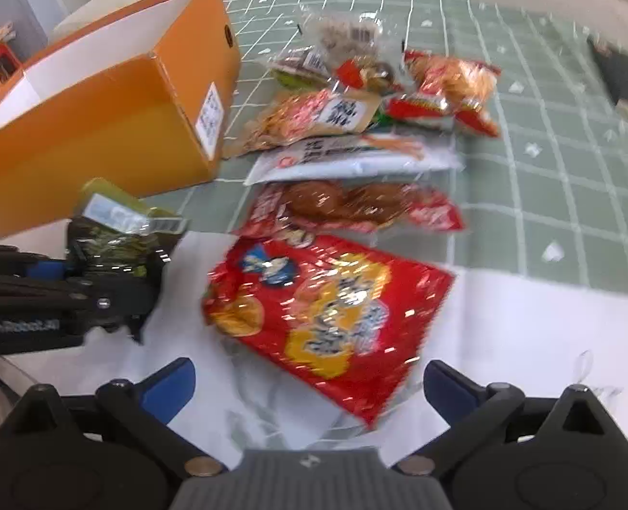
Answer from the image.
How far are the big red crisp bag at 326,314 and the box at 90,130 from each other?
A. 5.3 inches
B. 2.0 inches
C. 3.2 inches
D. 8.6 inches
D
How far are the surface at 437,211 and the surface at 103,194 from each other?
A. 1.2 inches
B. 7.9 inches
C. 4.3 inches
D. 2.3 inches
B
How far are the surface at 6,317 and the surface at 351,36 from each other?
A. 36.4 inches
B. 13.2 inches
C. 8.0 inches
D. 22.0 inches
B
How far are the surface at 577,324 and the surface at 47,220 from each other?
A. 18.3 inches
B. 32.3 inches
A
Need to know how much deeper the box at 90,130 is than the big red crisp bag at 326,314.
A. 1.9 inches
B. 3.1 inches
A
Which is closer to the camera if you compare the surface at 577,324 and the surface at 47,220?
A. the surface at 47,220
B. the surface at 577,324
B
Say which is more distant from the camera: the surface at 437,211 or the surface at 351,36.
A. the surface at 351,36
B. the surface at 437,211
A
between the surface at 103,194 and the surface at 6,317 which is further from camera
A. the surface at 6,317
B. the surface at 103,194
B
